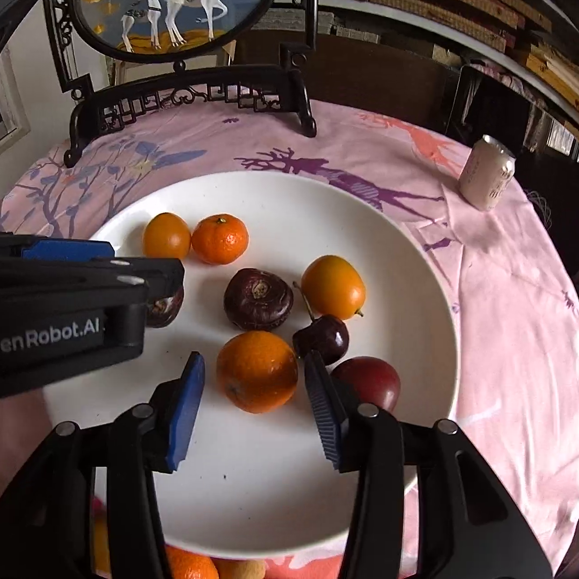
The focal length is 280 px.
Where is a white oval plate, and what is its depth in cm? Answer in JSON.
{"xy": [256, 489], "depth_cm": 11.4}
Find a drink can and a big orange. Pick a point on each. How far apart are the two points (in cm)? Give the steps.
Drink can: pixel (481, 185), depth ≈ 24.0 cm
Big orange: pixel (256, 367), depth ≈ 11.5 cm
Gap across the image ≈ 32.2 cm
Depth gap = 24.0 - 11.5 = 12.5 cm
Total distance = √(gap across the image² + depth gap²) = √(32.2² + 12.5²) = 34.5 cm
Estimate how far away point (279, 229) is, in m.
0.212
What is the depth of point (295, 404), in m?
0.142
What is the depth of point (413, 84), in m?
0.645
